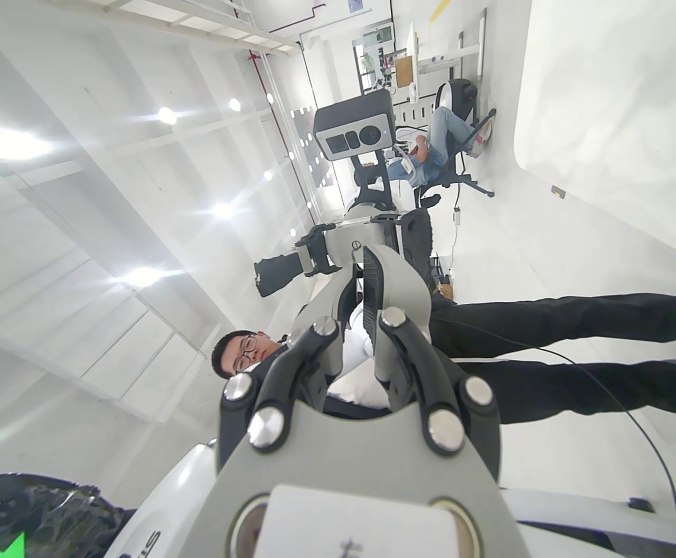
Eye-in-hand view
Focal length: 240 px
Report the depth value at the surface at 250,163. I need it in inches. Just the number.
211.3

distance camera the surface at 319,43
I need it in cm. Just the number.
551.5

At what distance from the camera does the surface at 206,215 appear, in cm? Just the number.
452.5

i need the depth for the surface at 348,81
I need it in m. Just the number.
5.653

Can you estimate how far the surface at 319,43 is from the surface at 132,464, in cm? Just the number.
869.1

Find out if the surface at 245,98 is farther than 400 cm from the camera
yes

